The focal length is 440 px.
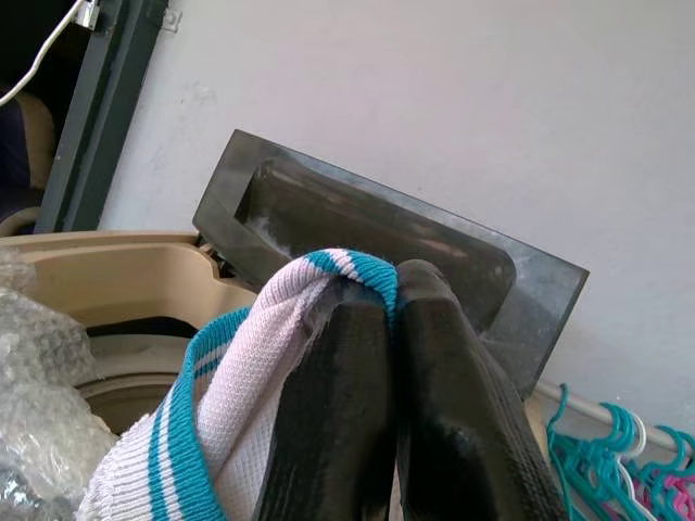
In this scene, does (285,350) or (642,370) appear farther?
(642,370)

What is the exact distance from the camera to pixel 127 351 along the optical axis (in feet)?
1.737

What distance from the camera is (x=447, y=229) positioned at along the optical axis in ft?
1.538

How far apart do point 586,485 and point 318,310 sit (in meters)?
0.494

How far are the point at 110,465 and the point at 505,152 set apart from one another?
64.6 centimetres

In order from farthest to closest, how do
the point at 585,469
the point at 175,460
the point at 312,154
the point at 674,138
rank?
the point at 312,154 → the point at 674,138 → the point at 585,469 → the point at 175,460

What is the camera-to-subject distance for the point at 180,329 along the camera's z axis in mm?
562

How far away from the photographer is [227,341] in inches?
3.86

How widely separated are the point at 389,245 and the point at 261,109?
1.399 feet

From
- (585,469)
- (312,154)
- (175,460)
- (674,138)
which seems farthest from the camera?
(312,154)

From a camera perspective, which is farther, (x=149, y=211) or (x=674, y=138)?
(x=149, y=211)

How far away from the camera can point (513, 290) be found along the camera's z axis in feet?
1.404

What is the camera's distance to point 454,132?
26.05 inches

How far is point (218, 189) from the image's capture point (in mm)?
563

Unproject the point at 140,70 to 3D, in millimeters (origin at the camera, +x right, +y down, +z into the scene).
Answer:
(-393, -348, 834)

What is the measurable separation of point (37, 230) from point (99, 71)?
1.066 ft

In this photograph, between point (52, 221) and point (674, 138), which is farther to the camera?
point (52, 221)

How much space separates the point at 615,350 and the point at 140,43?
36.22 inches

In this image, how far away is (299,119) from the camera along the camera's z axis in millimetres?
752

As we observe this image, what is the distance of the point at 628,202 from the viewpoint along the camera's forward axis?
22.69 inches

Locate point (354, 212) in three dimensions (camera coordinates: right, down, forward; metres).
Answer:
(0.007, -0.049, 0.512)

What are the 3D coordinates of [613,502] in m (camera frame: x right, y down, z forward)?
(0.255, 0.239, 0.426)
